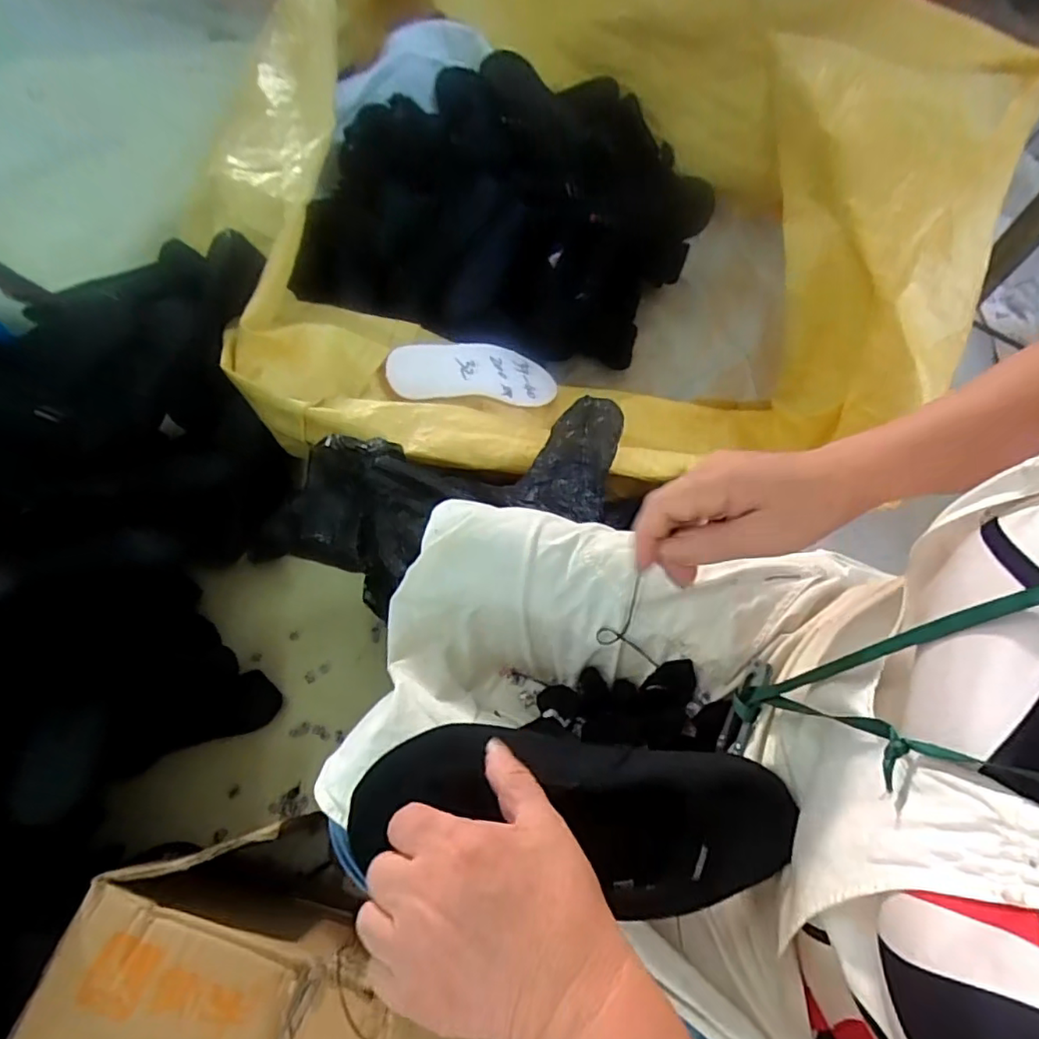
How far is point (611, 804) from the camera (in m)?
0.31
